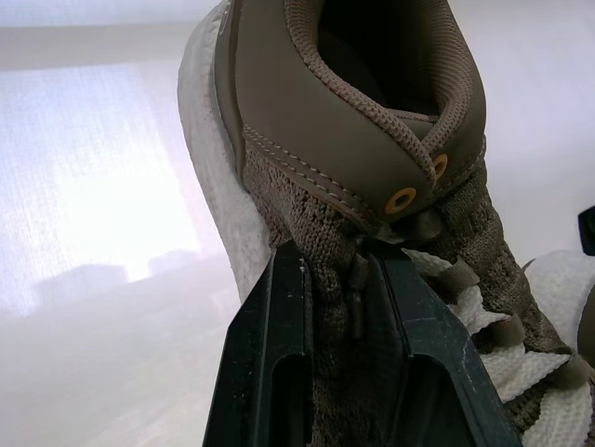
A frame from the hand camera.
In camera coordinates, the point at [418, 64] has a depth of 101 mm.
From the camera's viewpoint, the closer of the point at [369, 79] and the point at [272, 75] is the point at [272, 75].
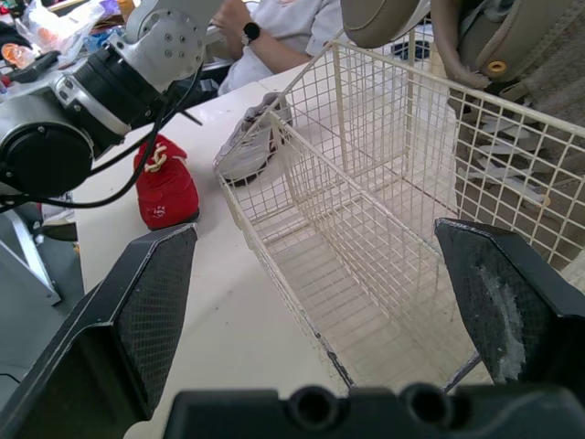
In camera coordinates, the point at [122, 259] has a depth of 73 mm.
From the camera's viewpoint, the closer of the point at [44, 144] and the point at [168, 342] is the point at [168, 342].
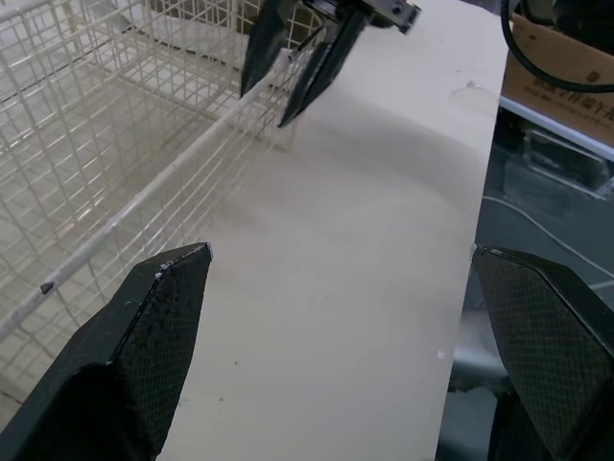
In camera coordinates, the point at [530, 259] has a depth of 81 mm.
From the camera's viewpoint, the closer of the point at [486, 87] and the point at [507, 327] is the point at [507, 327].
